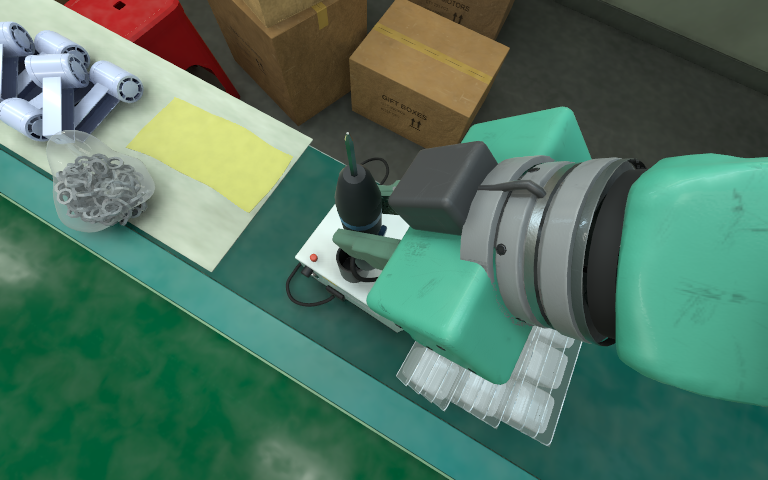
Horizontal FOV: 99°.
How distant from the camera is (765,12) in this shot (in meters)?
1.485

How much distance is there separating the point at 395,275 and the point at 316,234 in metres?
0.319

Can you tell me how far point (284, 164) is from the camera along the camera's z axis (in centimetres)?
60.5

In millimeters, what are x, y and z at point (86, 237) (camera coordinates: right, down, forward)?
(-494, -4, 545)

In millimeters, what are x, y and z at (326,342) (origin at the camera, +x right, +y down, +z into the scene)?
(-91, 162, 518)

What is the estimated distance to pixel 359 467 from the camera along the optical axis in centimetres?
47.0

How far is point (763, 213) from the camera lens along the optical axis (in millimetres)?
70

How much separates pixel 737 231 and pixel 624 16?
2.379 metres

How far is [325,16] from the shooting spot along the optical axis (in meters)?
1.159

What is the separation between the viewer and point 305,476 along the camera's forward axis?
18.25 inches

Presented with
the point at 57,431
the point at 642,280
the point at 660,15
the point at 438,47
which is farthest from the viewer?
the point at 660,15

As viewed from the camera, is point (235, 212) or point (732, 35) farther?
point (732, 35)

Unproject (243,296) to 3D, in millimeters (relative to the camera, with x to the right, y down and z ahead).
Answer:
(-228, 92, 533)

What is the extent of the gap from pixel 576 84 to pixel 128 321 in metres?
2.028

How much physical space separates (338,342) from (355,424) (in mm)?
120

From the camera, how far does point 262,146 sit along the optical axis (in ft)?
2.015

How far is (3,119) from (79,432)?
0.532m

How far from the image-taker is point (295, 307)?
0.532 metres

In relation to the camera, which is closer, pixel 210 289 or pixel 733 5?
pixel 210 289

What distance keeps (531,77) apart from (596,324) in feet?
6.297

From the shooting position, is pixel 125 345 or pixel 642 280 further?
pixel 125 345

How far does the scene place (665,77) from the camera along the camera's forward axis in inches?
67.90

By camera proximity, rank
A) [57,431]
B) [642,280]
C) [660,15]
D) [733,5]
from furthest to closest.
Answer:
1. [660,15]
2. [733,5]
3. [57,431]
4. [642,280]
